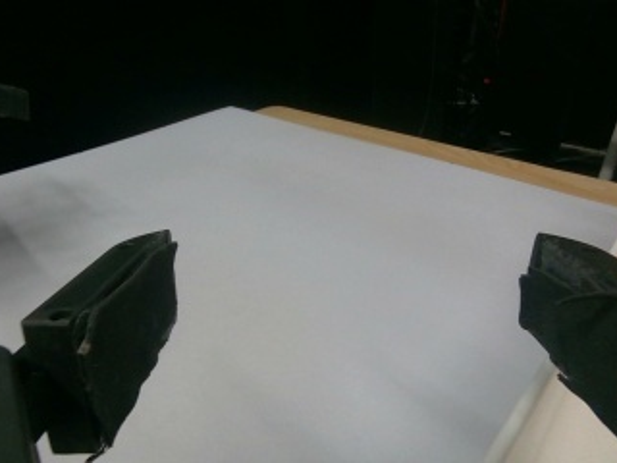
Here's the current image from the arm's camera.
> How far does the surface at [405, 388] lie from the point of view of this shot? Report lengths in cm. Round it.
22cm
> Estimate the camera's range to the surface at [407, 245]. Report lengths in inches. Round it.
13in
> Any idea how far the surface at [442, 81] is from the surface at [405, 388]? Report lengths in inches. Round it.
59in
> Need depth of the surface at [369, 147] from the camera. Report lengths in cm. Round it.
51cm
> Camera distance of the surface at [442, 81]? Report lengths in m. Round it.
1.51m
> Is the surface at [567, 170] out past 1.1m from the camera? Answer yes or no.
yes
